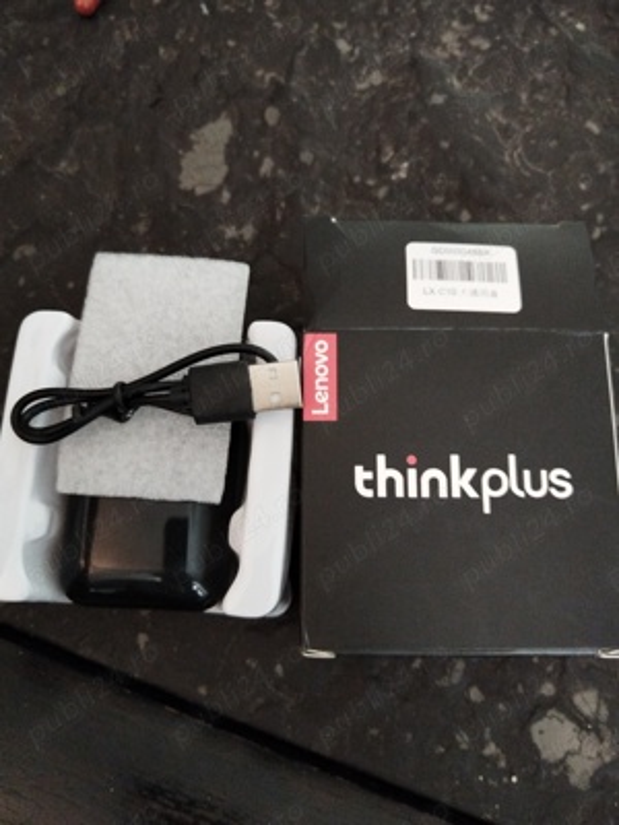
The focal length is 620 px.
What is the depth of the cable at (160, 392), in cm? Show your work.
Opposite edges: (10, 412), (301, 375)
Real size ≈ 7.8 cm
Apparent size = √((301 − 10)² + (412 − 375)²) = 293 px
Distance = focal length × real size ÷ apparent size = 620 × 7.8 ÷ 293 = 16.5 cm
